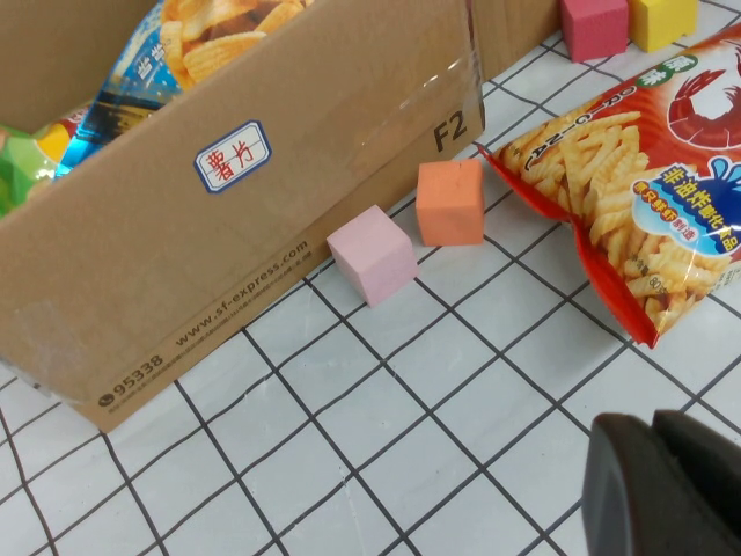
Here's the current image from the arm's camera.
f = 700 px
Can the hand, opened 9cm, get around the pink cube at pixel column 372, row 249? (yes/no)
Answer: yes
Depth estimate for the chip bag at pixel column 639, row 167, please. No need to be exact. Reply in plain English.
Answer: The chip bag at pixel column 639, row 167 sits about 34cm away.
